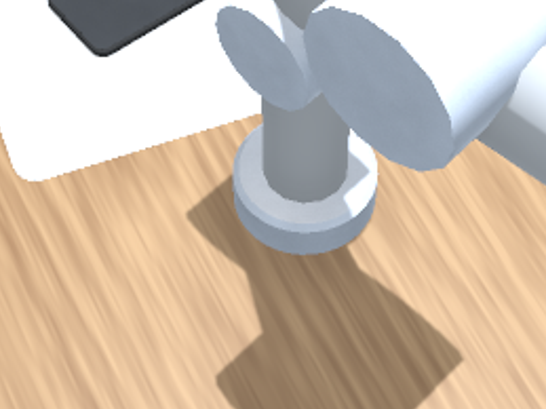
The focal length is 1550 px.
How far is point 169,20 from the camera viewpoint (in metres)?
1.100

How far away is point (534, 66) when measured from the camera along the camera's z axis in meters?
0.534

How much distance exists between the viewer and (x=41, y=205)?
3.350 ft

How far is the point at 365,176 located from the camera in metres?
0.989
